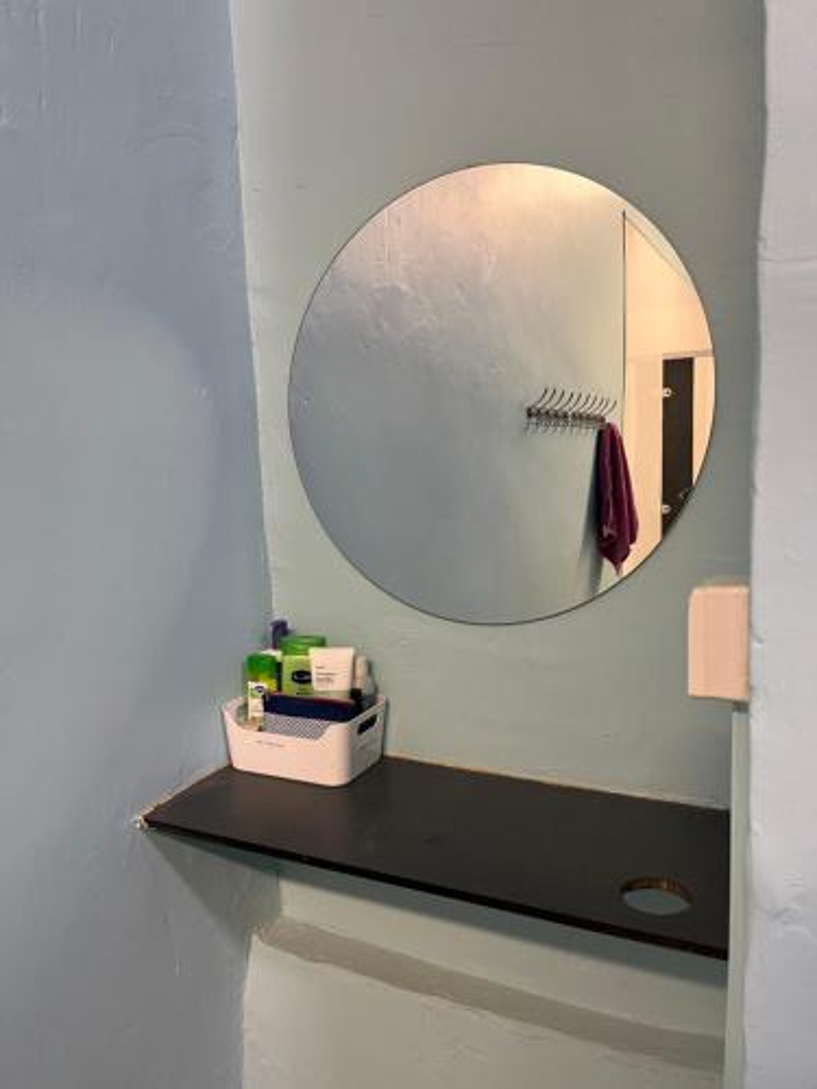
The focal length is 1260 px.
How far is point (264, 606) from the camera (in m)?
2.196
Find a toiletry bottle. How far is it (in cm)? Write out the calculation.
Location: (260, 684)
Opposite edges: (253, 726), (264, 652)
Span in pixels = √((264 - 253)² + (726 - 652)²) = 75 px
Physical span ≈ 12.5 cm
Depth = focal length × physical span / span in pixels = 1260 × 12.5 / 75 = 210.0 cm
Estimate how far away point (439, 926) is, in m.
2.096
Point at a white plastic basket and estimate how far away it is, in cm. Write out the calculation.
Location: (306, 745)
Opposite edges: (227, 743), (382, 745)
Span in pixels = √((382 - 227)² + (745 - 743)²) = 155 px
Physical span ≈ 25.1 cm
Depth = focal length × physical span / span in pixels = 1260 × 25.1 / 155 = 204.0 cm
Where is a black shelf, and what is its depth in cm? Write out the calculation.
Location: (482, 841)
Opposite edges: (164, 802), (726, 881)
Span in pixels = √((726 - 164)² + (881 - 802)²) = 568 px
Physical span ≈ 83.7 cm
Depth = focal length × physical span / span in pixels = 1260 × 83.7 / 568 = 185.7 cm
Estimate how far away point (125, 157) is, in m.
1.852
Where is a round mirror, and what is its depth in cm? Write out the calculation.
Location: (504, 395)
Opposite edges: (447, 617), (556, 173)
Span in pixels = √((556 - 447)² + (617 - 173)²) = 457 px
Physical span ≈ 71.6 cm
Depth = focal length × physical span / span in pixels = 1260 × 71.6 / 457 = 197.4 cm
